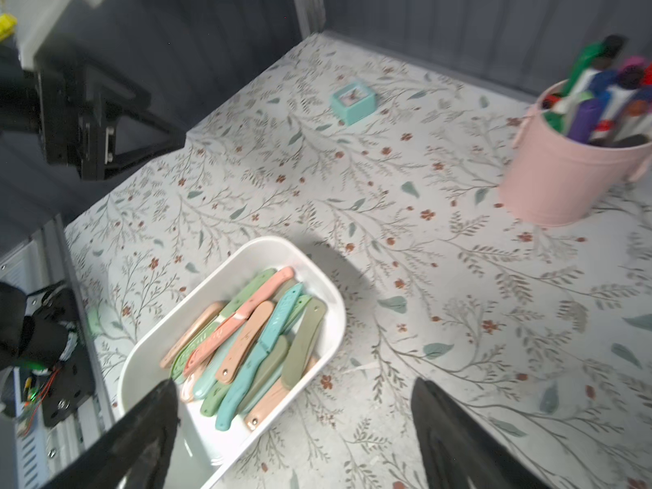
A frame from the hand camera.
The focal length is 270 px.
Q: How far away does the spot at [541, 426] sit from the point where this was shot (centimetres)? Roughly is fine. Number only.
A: 27
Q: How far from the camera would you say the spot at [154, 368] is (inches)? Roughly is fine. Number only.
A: 12
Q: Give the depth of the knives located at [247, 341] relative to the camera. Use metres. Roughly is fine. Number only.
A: 0.32
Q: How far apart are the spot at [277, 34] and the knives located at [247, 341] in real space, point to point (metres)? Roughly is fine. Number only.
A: 0.68
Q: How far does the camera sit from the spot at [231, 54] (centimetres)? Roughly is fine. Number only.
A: 61
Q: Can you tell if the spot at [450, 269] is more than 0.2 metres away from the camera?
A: yep
